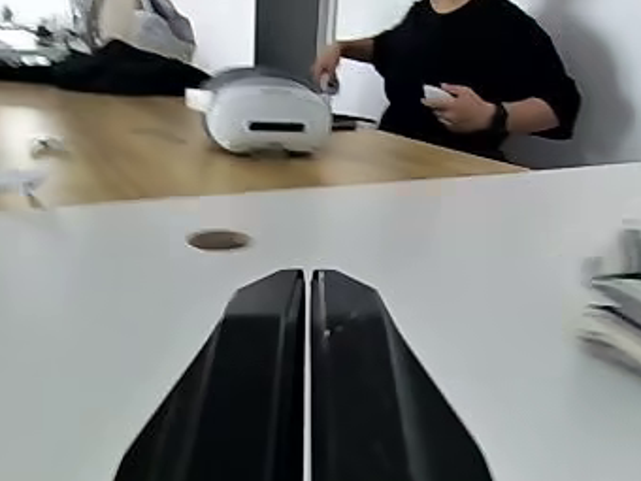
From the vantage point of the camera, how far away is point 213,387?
2.54 inches

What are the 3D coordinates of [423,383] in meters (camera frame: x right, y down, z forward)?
(0.012, 0.017, 0.066)

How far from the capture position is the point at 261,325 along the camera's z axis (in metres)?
0.075

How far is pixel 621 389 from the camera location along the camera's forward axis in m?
0.284

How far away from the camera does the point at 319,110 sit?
31.28 inches

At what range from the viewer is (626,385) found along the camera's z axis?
0.287 m

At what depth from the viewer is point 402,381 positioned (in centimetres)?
6.5

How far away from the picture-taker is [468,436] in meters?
0.061

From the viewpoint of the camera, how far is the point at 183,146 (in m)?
0.844

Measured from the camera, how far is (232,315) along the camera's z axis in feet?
0.250

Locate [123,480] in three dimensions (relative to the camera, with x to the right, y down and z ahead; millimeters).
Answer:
(-20, 25, 58)
